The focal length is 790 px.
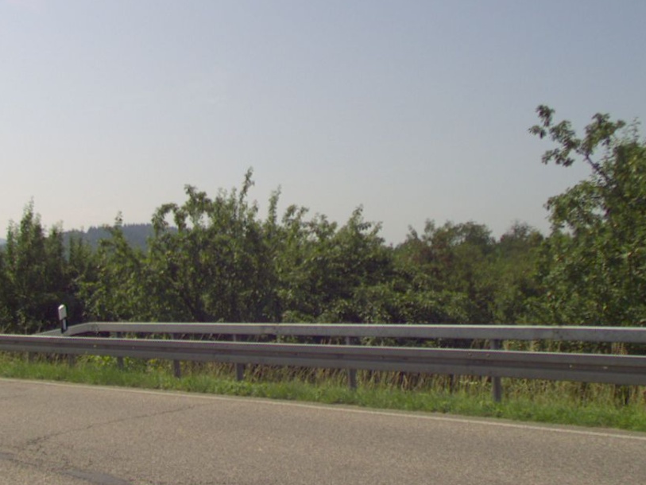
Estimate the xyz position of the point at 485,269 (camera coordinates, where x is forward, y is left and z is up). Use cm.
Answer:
(3318, -641, -109)

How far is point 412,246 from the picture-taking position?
34.1 m

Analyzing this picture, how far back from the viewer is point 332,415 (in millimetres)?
9400

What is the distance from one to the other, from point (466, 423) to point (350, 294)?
9575 millimetres

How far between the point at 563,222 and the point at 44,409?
8.46 meters

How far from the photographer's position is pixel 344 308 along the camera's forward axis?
1706cm

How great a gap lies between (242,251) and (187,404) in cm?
709

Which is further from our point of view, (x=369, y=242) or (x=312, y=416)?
(x=369, y=242)

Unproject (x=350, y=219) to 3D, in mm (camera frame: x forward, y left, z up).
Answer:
(19467, -617, 538)

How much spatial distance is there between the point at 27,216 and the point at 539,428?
1950 centimetres

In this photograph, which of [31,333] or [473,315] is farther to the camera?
[31,333]

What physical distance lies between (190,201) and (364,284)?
202 inches

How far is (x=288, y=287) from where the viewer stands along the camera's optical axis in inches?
678

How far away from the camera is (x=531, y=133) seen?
14.0 m

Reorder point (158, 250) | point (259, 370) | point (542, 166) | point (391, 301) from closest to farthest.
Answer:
point (259, 370), point (542, 166), point (158, 250), point (391, 301)

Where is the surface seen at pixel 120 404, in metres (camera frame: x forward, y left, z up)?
(10.95, 2.89, -2.24)

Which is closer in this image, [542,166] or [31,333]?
[542,166]

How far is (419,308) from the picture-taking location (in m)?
17.7

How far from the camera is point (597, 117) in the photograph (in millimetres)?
13248

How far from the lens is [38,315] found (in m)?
22.0

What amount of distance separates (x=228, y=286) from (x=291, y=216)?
3.60 m

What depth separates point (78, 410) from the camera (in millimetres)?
10289

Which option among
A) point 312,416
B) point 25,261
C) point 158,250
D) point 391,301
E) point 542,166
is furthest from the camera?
point 25,261
